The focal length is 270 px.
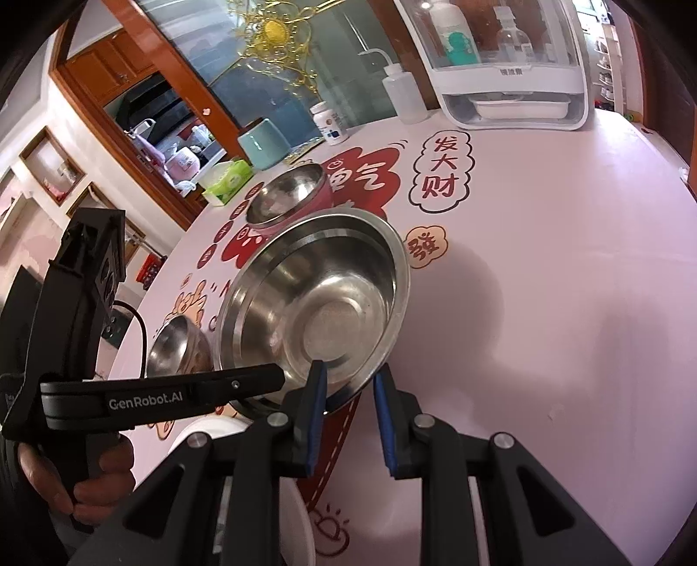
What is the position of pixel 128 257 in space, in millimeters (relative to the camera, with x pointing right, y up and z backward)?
(-1481, 284, -1316)

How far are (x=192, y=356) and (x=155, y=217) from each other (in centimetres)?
165.7

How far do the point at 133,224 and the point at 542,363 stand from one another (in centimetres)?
205.0

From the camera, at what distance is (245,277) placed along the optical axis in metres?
0.205

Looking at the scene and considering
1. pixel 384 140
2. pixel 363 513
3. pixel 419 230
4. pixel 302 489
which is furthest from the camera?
pixel 384 140

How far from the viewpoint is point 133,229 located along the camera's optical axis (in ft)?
4.292

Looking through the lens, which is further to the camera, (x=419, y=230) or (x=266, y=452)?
(x=419, y=230)

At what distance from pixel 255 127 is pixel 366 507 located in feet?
2.448

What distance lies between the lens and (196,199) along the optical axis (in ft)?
4.312

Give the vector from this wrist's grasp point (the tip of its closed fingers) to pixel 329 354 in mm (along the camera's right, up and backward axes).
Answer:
(-16, -2, -55)

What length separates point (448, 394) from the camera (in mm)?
167

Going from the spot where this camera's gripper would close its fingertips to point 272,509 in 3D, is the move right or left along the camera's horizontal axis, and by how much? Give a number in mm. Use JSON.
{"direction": "left", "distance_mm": 19}

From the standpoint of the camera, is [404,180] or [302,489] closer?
[302,489]

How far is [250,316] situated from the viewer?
8.01 inches

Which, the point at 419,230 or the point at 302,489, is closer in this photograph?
the point at 302,489

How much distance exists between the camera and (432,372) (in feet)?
0.595

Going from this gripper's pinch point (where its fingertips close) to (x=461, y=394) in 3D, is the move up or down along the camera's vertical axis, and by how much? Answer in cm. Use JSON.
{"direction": "down", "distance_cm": 2.8}

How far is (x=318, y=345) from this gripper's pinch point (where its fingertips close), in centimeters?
6.9

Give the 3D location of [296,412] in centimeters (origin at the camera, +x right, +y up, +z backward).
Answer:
(-1.8, -3.8, -8.3)

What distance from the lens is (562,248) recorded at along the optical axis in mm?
176

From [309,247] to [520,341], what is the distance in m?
0.177

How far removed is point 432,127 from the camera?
386mm

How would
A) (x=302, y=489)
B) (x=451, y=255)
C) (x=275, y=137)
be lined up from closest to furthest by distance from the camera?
(x=302, y=489), (x=451, y=255), (x=275, y=137)

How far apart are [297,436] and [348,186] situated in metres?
0.372

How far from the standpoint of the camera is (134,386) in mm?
72

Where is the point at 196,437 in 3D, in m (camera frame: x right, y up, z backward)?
(-0.048, -0.043, -0.066)

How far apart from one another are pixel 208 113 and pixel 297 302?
2.692 feet
